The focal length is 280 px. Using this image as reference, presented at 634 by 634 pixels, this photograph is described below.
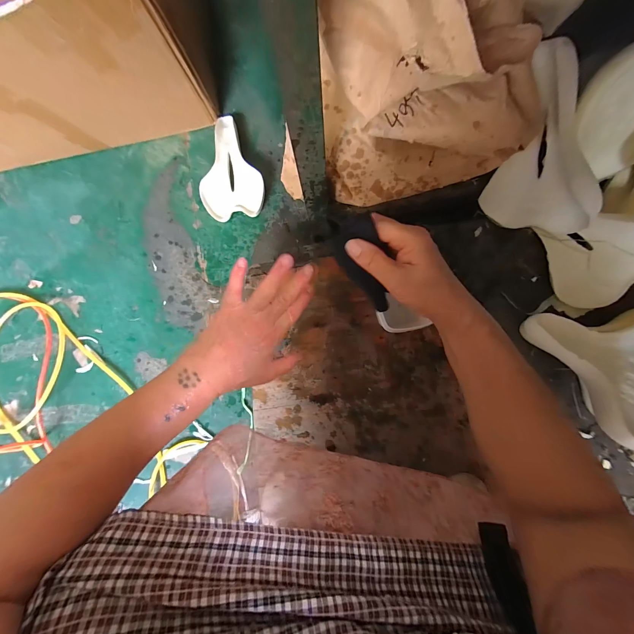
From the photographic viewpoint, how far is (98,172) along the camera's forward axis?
74.2 cm

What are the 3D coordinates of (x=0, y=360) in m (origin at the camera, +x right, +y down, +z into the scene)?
(-0.818, 0.111, 0.715)

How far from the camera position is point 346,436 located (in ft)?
1.79

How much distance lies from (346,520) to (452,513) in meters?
0.13

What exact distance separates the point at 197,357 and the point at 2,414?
2.698 ft

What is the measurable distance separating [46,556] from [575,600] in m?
0.35

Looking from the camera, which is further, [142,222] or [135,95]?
[142,222]

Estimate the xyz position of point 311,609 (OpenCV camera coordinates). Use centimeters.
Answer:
(-0.4, 20.2, 19.0)

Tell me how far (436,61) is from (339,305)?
38.5cm

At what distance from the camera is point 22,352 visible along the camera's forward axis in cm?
71.9

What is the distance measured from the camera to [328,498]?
302 millimetres

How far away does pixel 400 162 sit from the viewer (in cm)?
41.1

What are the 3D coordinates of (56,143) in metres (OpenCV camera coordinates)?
(-0.636, -0.423, 0.675)

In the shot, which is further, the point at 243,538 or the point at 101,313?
the point at 101,313

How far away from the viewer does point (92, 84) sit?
22.03 inches

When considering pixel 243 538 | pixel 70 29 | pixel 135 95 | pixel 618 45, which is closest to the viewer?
pixel 243 538

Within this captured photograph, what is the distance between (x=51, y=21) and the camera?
0.44 m

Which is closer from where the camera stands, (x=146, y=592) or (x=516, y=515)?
(x=146, y=592)

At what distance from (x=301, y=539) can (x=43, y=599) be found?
0.572 ft

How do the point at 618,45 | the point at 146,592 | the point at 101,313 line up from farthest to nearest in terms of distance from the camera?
the point at 101,313 > the point at 618,45 > the point at 146,592

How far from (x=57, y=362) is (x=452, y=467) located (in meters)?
0.90

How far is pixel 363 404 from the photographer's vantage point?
1.796 feet

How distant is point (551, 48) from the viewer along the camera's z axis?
35.6 cm
